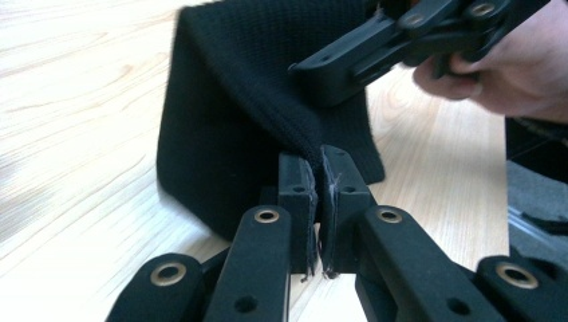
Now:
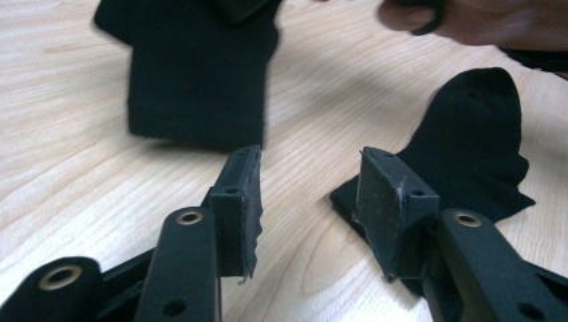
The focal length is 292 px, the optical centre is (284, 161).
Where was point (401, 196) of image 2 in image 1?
on the gripper
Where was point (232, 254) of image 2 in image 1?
on the gripper
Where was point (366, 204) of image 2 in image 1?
on the gripper
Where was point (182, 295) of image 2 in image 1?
on the gripper
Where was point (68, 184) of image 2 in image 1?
out of view
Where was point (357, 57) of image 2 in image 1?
hidden
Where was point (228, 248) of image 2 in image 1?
on the gripper
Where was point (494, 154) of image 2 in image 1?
hidden
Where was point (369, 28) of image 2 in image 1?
hidden
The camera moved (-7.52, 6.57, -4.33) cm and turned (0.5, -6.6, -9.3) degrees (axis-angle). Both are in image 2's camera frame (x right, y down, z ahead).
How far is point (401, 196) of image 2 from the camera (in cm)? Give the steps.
Match in image 1: it moves with the camera, so can't triangulate
Depth by eye ≈ 7.5 cm
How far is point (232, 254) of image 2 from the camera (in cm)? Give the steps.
Match in image 1: it moves with the camera, so can't triangulate
Depth by eye ≈ 7.8 cm
